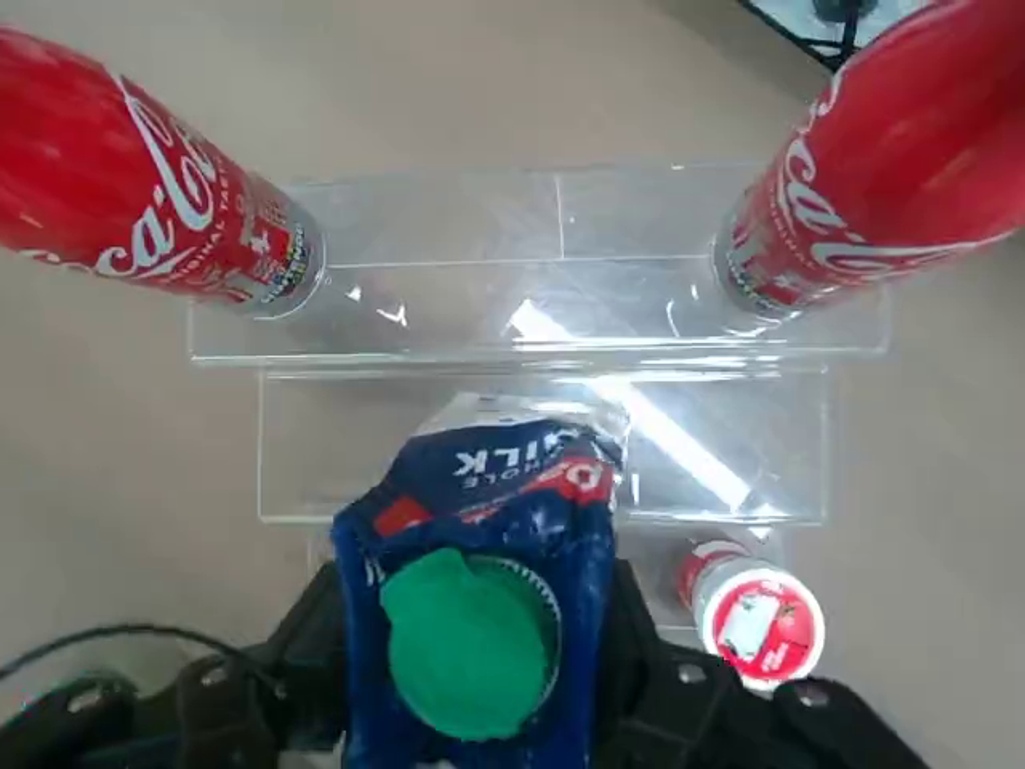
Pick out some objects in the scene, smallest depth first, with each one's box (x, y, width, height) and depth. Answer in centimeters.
red Coca-Cola bottle: [714, 0, 311, 317], 11.7 cm
red Coca-Cola bottle: [0, 27, 325, 289], 14.0 cm
clear acrylic shelf: [189, 165, 701, 210], 24.5 cm
small red white bottle: [677, 537, 148, 155], 27.9 cm
clear acrylic shelf: [258, 368, 572, 157], 38.3 cm

